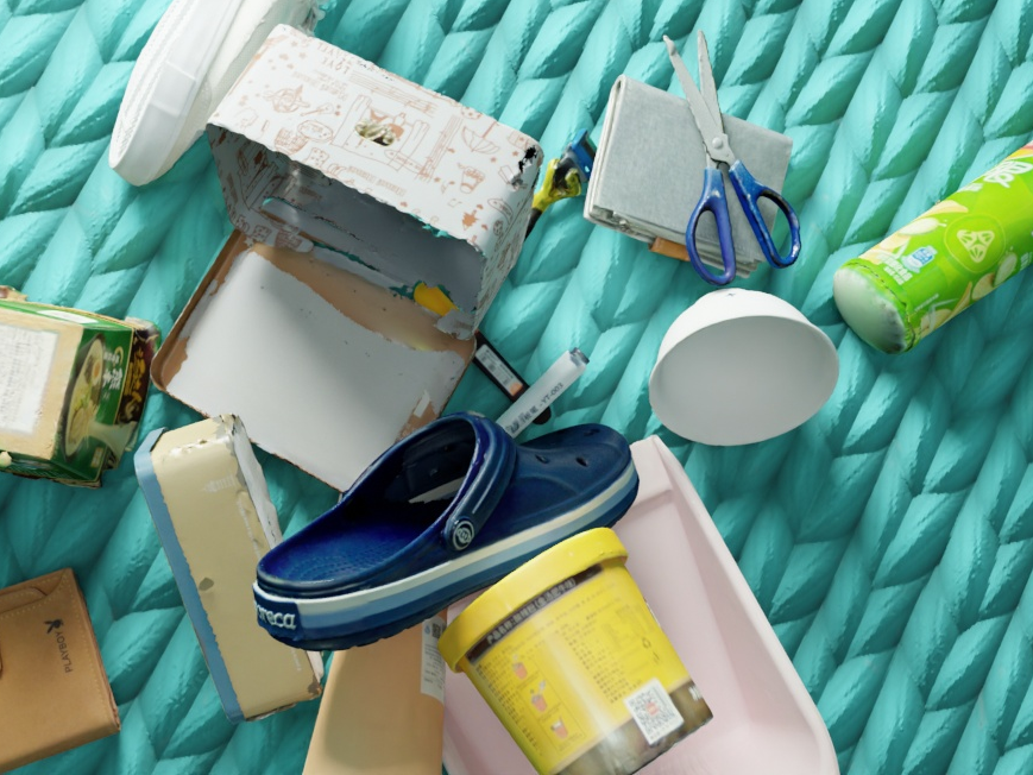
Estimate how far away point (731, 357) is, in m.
0.670
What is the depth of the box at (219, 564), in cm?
63.8
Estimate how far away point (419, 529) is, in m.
0.568
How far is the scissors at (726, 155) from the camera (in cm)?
71.5
